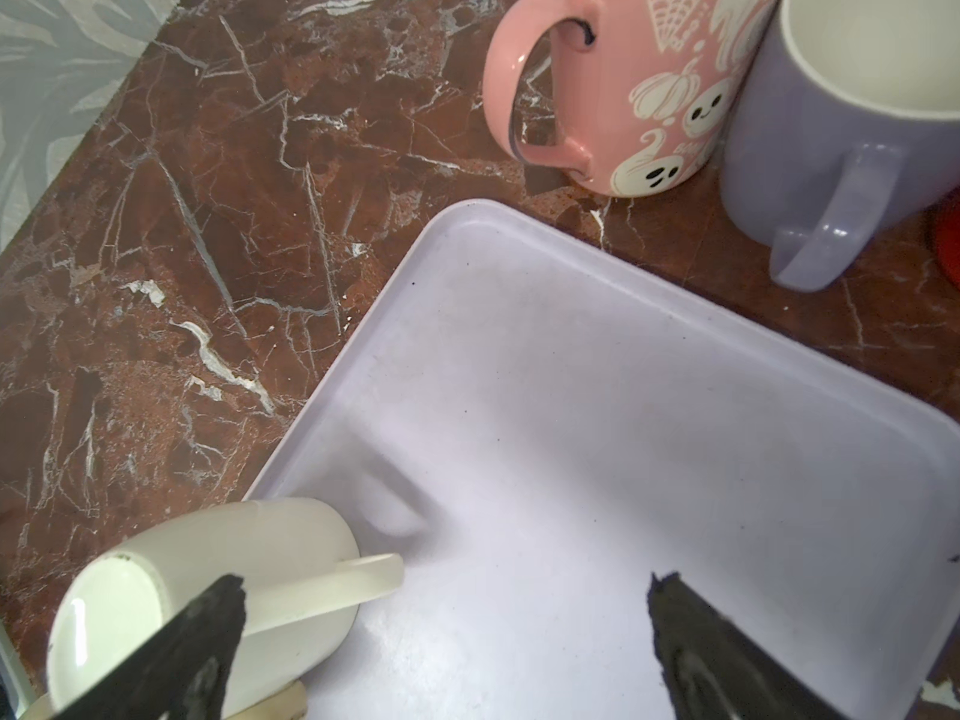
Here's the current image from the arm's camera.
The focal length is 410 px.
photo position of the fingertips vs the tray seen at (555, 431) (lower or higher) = Lower
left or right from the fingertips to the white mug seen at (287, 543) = Left
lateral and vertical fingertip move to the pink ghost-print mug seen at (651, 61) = Right 80 millimeters, up 113 millimeters
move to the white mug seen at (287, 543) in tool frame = Left 65 millimeters, down 56 millimeters, forward 62 millimeters
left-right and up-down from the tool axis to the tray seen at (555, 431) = Right 60 millimeters, down 35 millimeters
